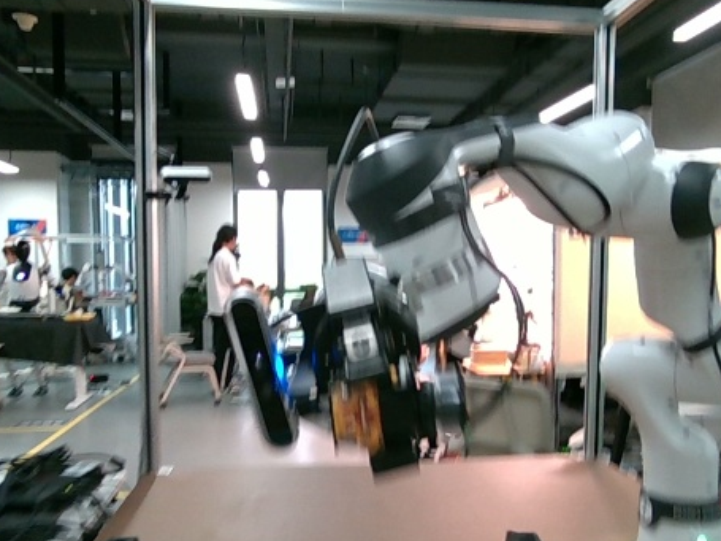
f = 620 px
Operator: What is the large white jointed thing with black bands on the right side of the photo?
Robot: It is a robot arm.
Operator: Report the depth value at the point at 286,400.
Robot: 0.412 metres
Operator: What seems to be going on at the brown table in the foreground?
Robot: A robot arm moving above it
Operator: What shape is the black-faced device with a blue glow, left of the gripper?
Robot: Long with rounded ends
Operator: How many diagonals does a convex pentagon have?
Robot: Five
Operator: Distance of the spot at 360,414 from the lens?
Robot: 0.419 metres
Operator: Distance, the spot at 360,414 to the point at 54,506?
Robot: 1.068 metres
